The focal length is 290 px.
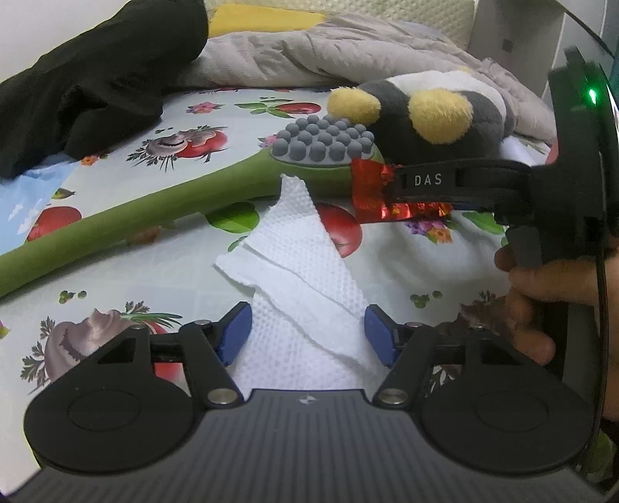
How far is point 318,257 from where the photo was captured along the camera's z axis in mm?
194

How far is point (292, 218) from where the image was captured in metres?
0.215

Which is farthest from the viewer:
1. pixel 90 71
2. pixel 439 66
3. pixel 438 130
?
pixel 439 66

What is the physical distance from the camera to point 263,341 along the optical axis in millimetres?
149

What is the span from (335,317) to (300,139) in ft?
0.502

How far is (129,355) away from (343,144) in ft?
0.741

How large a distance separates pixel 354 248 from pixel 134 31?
42.5cm

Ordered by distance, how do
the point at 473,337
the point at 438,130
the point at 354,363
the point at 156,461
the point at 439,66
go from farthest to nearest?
the point at 439,66 → the point at 438,130 → the point at 354,363 → the point at 473,337 → the point at 156,461

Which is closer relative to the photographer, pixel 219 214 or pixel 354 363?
pixel 354 363

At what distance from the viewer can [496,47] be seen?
136.7cm

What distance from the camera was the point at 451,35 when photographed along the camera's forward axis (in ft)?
4.409

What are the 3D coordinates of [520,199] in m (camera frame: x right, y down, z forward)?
(0.107, -0.022, 0.116)

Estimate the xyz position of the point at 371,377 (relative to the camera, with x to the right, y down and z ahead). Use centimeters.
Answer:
(3.3, 7.1, 13.8)

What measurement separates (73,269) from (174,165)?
0.503ft

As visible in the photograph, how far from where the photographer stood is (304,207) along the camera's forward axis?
218 mm

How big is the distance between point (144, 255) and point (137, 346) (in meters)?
0.133

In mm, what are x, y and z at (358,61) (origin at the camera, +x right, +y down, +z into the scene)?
(92, -335, 455)

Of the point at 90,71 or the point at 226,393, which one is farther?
the point at 90,71

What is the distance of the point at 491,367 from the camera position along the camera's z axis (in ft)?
0.204

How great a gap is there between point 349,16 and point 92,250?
3.615ft

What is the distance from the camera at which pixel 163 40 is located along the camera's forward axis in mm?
318

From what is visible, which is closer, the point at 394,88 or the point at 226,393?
the point at 226,393

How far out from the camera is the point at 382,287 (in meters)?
0.191
